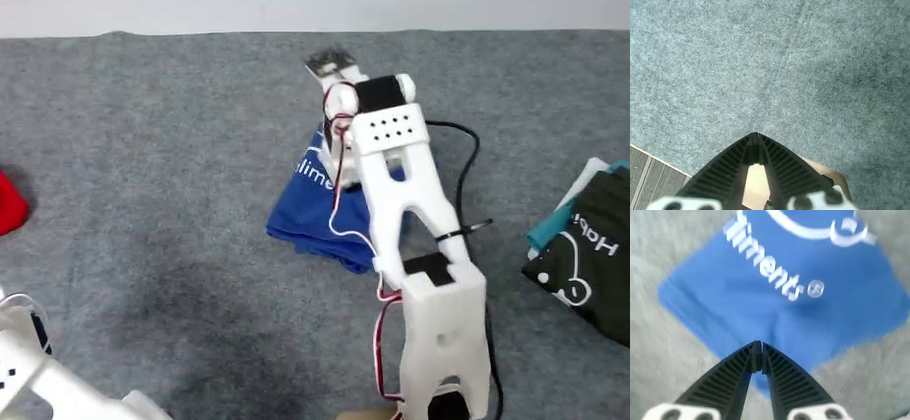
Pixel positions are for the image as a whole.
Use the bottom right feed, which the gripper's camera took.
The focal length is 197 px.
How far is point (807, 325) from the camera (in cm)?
18.9
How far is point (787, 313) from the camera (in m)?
0.185
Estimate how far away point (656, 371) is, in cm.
21.1
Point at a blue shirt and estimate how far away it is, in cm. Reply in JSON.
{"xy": [774, 297], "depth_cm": 17.9}
